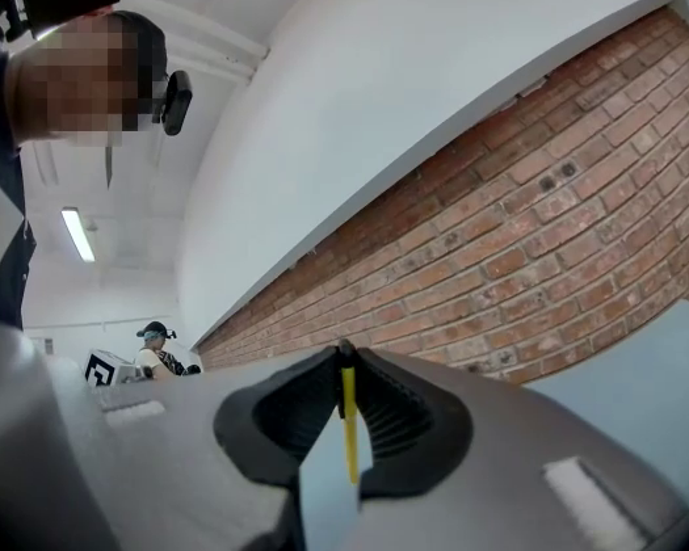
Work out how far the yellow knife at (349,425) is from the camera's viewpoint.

11.3cm

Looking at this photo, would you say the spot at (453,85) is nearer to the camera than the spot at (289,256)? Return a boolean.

true

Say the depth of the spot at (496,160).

37.5cm

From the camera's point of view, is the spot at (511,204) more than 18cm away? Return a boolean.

true

